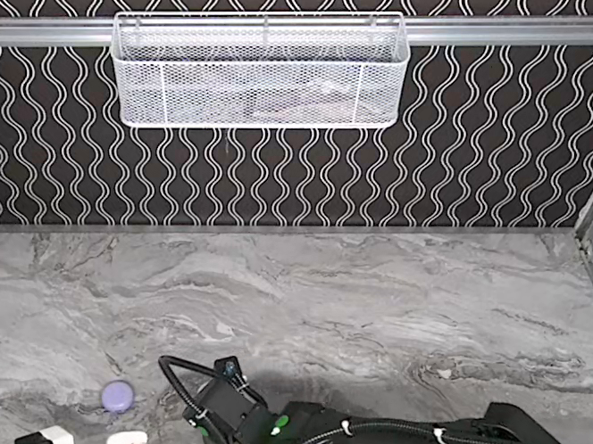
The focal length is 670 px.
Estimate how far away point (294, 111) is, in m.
0.916
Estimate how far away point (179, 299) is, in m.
1.132
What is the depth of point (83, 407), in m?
1.003
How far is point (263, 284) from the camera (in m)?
1.149
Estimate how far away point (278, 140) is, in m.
1.129
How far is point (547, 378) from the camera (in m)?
1.038
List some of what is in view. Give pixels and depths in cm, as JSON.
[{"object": "purple earbud charging case", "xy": [118, 397], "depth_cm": 100.4}, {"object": "white wire mesh basket", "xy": [183, 71], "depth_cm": 103.9}]
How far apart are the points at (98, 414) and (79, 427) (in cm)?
3.3
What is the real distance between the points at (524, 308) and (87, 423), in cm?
73.6
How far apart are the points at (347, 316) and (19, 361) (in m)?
0.536
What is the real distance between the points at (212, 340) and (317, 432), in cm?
44.3
